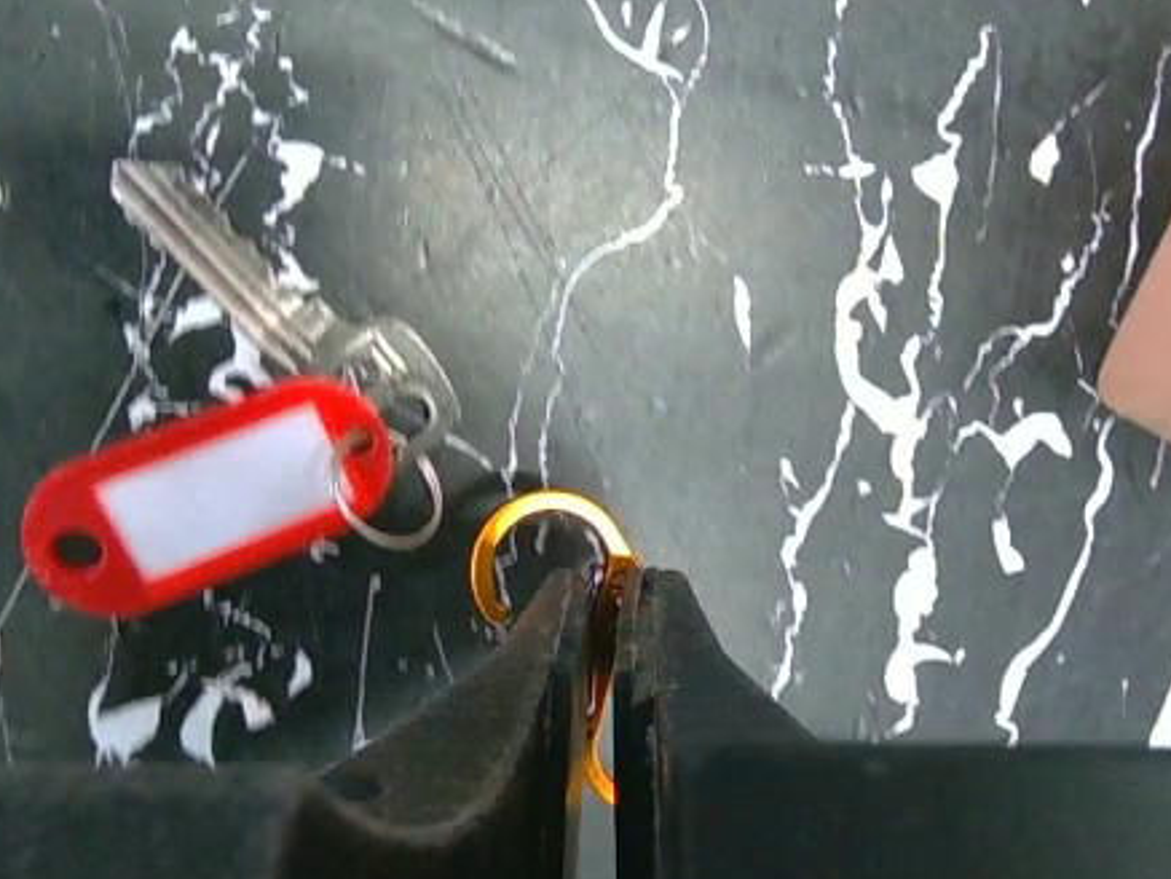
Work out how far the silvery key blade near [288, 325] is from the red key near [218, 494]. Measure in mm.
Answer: Approx. 25 mm
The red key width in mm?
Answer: Approx. 22 mm
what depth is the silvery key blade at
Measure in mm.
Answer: Approx. 142 mm
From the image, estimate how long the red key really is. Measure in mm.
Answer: Approx. 49 mm
